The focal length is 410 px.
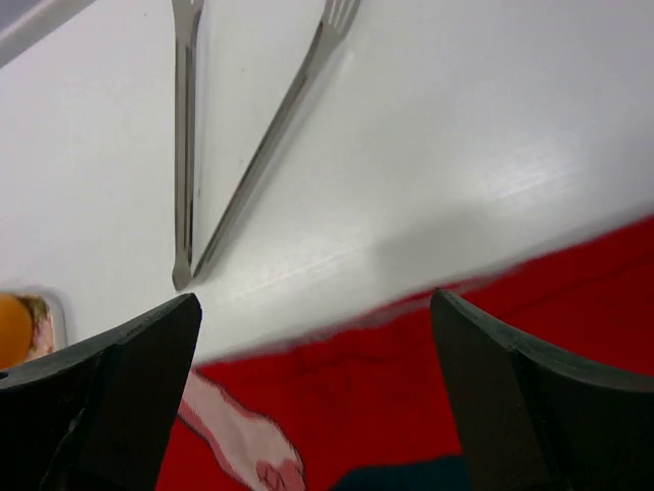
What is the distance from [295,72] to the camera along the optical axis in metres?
0.296

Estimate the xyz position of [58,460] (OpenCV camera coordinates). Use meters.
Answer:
(-0.049, 0.038, 0.072)

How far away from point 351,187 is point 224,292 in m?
0.132

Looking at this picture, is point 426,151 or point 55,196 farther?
point 55,196

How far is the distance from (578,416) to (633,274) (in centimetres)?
21.9

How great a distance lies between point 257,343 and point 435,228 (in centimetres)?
16.2

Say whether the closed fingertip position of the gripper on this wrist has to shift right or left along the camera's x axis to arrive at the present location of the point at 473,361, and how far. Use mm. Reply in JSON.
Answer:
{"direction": "right", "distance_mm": 43}

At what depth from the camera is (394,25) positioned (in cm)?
27.2

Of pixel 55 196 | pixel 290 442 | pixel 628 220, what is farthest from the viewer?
pixel 55 196

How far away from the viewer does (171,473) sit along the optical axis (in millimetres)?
344

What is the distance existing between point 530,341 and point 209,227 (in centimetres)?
27.5

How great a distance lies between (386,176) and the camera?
28.0 centimetres

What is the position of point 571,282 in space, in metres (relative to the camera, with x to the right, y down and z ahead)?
(0.146, 0.021, 0.240)

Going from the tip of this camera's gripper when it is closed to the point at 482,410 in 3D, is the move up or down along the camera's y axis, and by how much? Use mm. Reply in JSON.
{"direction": "down", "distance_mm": 21}

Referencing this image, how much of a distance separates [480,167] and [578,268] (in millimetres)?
85

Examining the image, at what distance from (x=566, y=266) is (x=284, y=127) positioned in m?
0.212

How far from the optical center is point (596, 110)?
23.9cm

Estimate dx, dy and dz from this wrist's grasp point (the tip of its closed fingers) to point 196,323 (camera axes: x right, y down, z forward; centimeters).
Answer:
(-4.3, 0.8, -0.3)

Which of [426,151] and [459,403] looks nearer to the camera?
[459,403]

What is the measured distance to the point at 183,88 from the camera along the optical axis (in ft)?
1.071

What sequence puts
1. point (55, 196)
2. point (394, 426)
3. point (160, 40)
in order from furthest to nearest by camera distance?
point (55, 196) > point (160, 40) > point (394, 426)

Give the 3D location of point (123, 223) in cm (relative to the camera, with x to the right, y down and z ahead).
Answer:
(-18.1, -2.2, 35.2)

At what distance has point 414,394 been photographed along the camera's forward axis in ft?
0.898

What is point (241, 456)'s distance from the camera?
321 mm

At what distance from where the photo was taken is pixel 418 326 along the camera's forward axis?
269 mm

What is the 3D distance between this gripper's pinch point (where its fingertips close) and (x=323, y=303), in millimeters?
152

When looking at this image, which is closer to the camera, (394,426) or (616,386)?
(616,386)
